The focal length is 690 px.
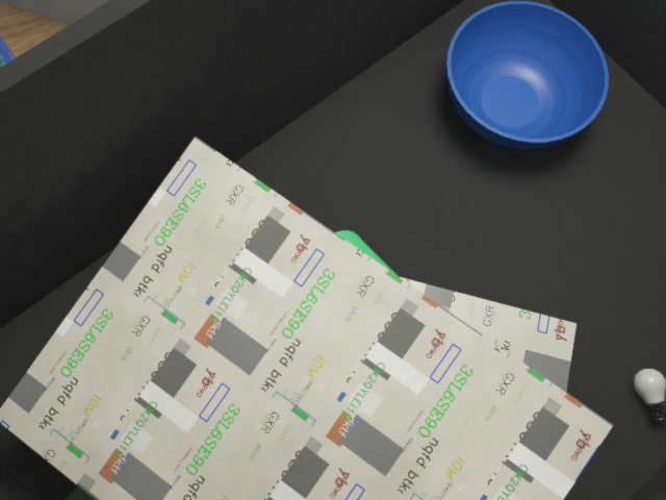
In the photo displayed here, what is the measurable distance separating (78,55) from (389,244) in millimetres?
275

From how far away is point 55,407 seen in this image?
413mm

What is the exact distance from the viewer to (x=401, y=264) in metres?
0.526

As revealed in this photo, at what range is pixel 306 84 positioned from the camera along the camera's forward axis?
52.5 cm

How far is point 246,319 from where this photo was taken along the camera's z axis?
0.408m

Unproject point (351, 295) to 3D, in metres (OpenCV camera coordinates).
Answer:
(0.011, 0.027, 0.404)

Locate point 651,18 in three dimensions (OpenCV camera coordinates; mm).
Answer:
(248, -180, 532)

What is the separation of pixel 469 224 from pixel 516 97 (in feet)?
0.397

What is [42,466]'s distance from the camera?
0.470 m

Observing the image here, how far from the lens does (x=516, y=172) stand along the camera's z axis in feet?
1.820

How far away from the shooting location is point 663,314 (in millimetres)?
522

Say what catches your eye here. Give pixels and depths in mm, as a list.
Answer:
- bulb (651,391): 485 mm
- bowl (526,74): 578 mm

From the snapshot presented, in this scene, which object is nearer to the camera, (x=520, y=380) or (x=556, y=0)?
(x=520, y=380)

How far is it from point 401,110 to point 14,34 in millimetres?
333

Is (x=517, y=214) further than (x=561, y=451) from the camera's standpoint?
Yes

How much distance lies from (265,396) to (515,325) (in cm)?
20.4

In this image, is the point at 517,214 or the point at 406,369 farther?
the point at 517,214

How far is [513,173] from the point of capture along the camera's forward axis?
0.554m
